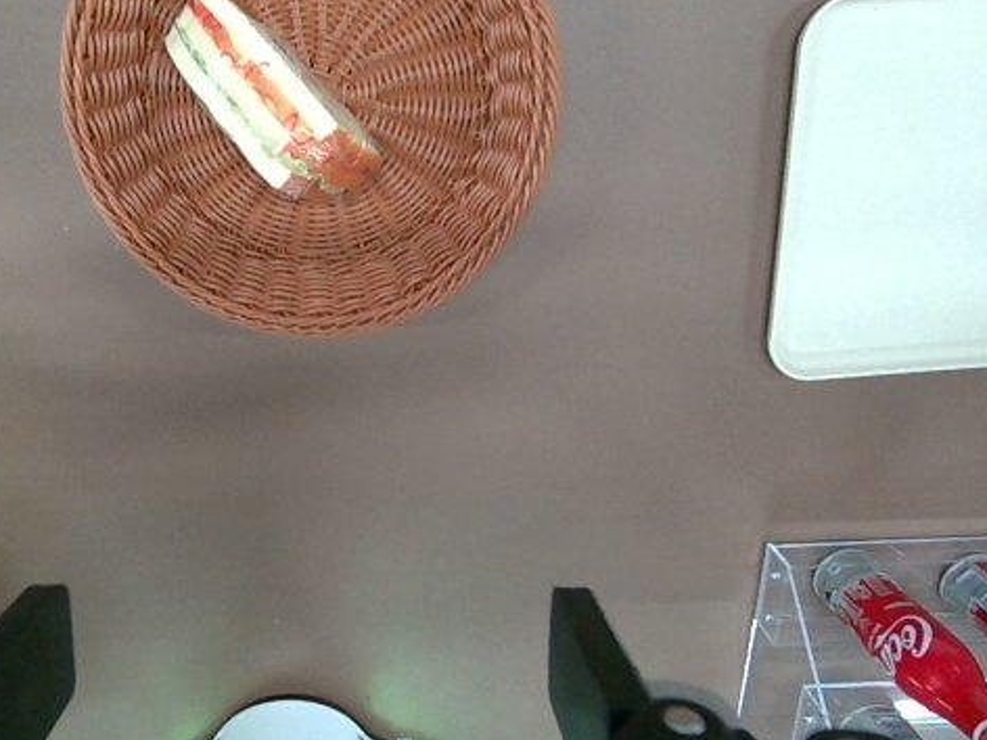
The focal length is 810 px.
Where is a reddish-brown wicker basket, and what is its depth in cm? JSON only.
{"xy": [124, 203], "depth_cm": 50.6}
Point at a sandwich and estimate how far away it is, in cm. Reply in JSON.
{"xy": [270, 97], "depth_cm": 43.1}
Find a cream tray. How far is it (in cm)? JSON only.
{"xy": [927, 182], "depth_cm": 55.4}
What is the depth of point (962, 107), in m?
0.537
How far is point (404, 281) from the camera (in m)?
0.532
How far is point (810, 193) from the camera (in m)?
0.555
